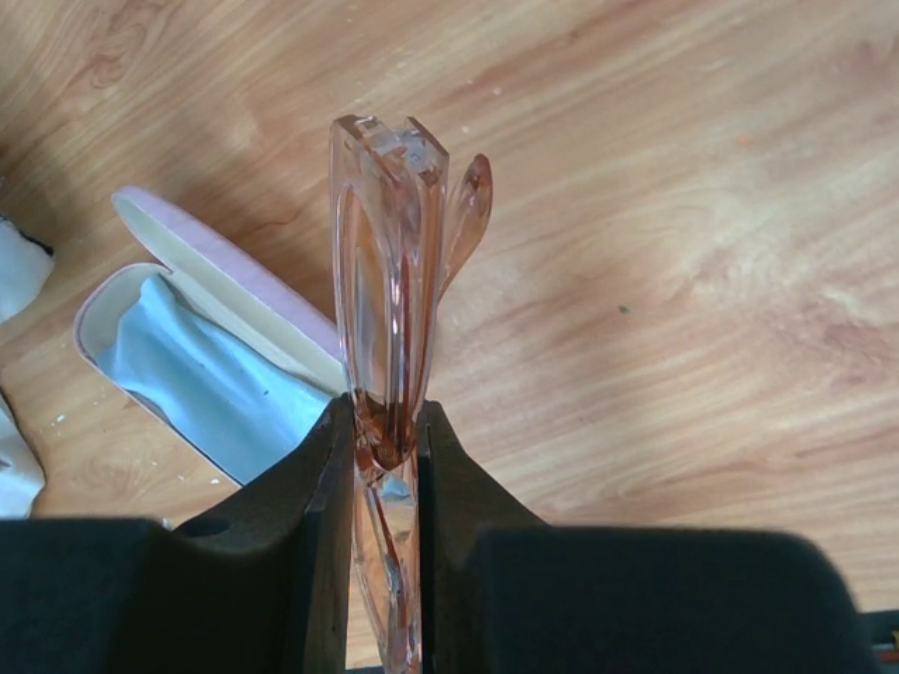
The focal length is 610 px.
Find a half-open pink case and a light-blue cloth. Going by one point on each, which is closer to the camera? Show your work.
Half-open pink case: pixel (235, 288), depth ≈ 27.5 cm
Light-blue cloth: pixel (243, 410), depth ≈ 30.8 cm
Depths: 27.5 < 30.8
Closer: half-open pink case
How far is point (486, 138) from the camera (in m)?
0.24
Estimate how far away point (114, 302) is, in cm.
31.6
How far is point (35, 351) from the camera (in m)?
0.39
